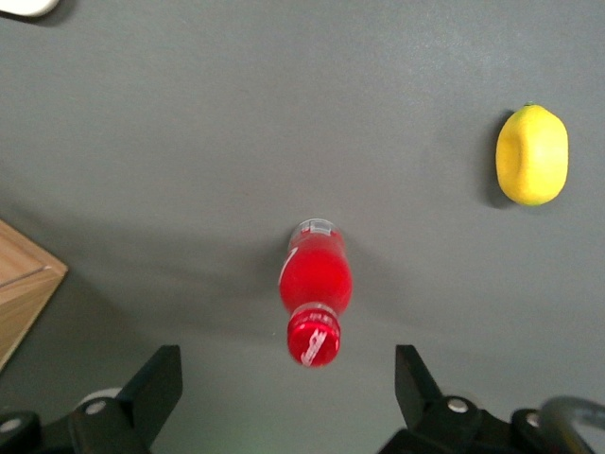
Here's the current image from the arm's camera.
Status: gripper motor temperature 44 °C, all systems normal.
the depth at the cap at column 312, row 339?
~18.6 cm
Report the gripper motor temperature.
The gripper motor temperature is 44 °C.
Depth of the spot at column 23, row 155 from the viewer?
~34.4 cm
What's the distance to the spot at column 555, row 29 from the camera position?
~31.9 cm
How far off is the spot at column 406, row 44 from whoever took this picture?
~32.2 cm
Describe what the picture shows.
A red bottle and a yellow lemon are on a grey surface, with the corner of a wooden object at the left and black gripper parts along the bottom edge.
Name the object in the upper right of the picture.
A yellow lemon
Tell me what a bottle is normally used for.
A bottle is normally used for holding and pouring liquids.
